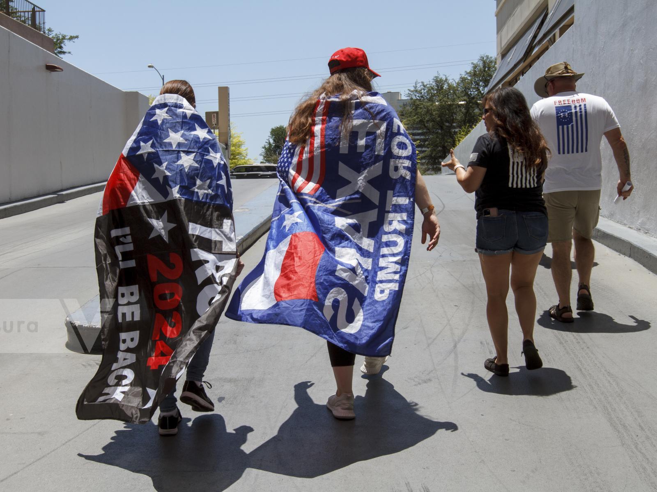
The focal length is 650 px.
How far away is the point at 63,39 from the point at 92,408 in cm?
5032

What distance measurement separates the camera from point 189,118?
3555 millimetres

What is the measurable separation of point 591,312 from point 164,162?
373 cm

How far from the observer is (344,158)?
359 cm

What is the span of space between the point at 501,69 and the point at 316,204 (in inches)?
1126

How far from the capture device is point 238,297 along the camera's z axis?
3346 mm

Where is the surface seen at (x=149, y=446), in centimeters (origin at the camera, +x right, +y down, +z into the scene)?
(-91, 102, 329)

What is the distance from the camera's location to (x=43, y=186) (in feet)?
54.0

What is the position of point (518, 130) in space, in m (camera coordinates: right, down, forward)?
(1.17, -0.71, 4.01)

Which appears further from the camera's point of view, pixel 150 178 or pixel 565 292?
pixel 565 292

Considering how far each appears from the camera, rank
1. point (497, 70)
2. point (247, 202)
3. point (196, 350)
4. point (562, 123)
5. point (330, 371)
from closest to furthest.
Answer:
point (196, 350) < point (330, 371) < point (562, 123) < point (247, 202) < point (497, 70)

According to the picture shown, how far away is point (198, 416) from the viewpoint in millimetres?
3651

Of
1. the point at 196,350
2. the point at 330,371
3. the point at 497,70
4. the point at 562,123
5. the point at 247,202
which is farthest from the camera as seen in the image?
the point at 497,70

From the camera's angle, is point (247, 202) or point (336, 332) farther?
point (247, 202)

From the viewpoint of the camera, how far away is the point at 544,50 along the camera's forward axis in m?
18.1

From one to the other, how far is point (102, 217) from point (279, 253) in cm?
96

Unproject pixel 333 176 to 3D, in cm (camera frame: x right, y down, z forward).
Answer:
(3, -38, 359)

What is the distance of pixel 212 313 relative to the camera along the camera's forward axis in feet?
10.6

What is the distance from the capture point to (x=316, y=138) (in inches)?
143

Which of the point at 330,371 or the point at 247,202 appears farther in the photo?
the point at 247,202

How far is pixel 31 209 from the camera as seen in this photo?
1443 cm

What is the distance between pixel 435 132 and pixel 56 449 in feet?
202

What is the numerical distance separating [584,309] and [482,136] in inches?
79.5
